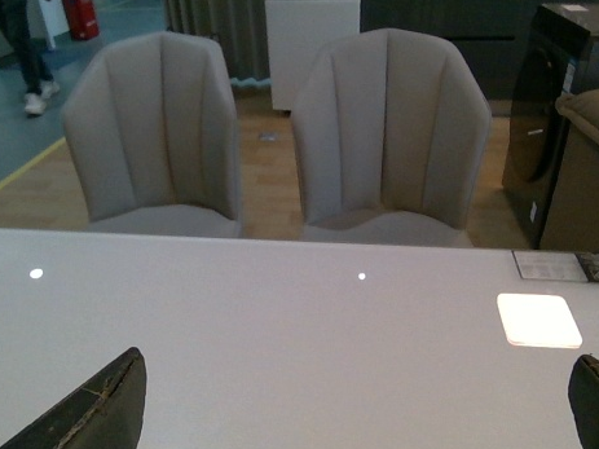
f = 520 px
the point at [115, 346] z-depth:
61.9 centimetres.
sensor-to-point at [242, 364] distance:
58.5 centimetres.
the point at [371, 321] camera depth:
64.4 centimetres.
